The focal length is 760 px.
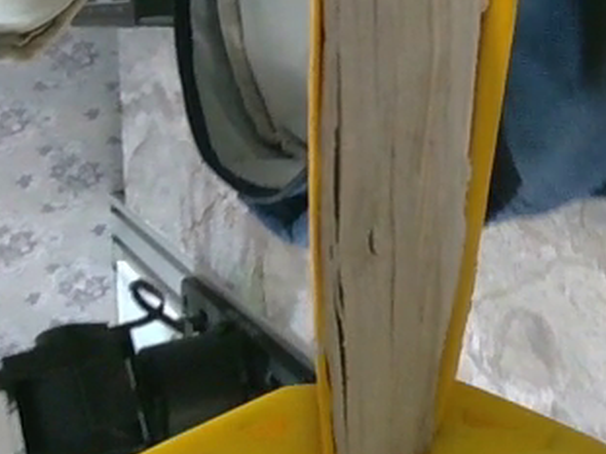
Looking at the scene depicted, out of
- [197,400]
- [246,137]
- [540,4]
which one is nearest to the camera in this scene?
[540,4]

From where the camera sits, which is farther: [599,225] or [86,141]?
[86,141]

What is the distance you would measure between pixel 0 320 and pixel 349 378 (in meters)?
0.755

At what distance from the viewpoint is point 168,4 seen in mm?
511

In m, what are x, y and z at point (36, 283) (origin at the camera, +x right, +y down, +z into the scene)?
(-0.257, 0.053, 0.768)

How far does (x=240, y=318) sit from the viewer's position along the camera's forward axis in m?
0.524

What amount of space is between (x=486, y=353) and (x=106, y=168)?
0.541 m

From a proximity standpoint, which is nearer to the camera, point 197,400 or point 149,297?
point 197,400

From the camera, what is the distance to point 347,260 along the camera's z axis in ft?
0.223

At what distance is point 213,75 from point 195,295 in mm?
254

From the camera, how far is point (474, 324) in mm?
309

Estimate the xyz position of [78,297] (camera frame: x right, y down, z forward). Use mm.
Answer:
(-224, 68, 795)

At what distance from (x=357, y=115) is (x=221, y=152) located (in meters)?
0.270

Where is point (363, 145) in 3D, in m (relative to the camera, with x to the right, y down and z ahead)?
(0.005, -0.007, 0.066)

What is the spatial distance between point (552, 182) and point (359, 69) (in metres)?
0.122

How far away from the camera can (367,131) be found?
6.6 centimetres

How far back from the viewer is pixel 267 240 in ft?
1.546

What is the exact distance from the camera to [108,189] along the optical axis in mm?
774

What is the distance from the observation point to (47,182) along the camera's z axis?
74.1 cm

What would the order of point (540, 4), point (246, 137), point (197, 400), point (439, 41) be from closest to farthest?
point (439, 41), point (540, 4), point (246, 137), point (197, 400)

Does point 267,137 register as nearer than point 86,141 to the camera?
Yes

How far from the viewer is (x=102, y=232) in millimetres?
785

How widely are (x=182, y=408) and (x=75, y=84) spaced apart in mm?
377
